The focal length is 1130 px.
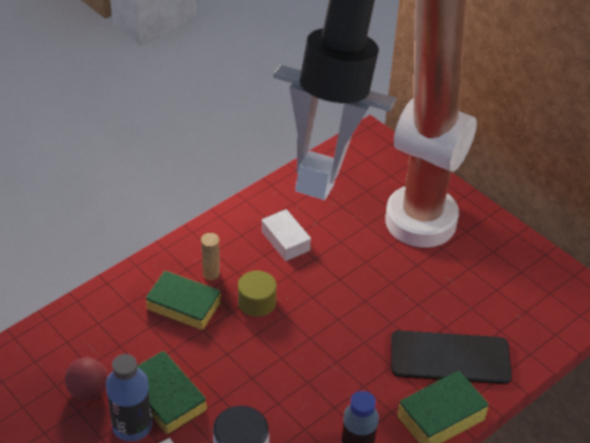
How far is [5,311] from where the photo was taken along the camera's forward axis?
8.886ft

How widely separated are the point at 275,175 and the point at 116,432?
1.748 ft

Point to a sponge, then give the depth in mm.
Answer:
(171, 392), 1476 mm

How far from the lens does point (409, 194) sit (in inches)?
65.79

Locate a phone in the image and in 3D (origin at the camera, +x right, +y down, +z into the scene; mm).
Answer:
(450, 356), at (210, 182, 1557)

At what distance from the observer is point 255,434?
1324 millimetres

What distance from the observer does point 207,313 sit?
1580 mm

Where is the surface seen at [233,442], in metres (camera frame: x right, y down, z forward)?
(-0.071, 0.256, 1.315)

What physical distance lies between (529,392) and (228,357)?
15.82 inches

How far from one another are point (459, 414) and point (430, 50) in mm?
460

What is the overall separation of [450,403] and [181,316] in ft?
1.267

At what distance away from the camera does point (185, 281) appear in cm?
161.0

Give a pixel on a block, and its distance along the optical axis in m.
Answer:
(314, 175), 1.243 m

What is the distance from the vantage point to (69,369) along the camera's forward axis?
1.468 m

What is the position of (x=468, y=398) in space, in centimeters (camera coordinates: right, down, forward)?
(22.1, 22.7, 147.7)

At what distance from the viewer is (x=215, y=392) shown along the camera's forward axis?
1.510 m

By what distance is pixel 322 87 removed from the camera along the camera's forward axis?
1160 millimetres

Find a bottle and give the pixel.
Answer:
(129, 399)
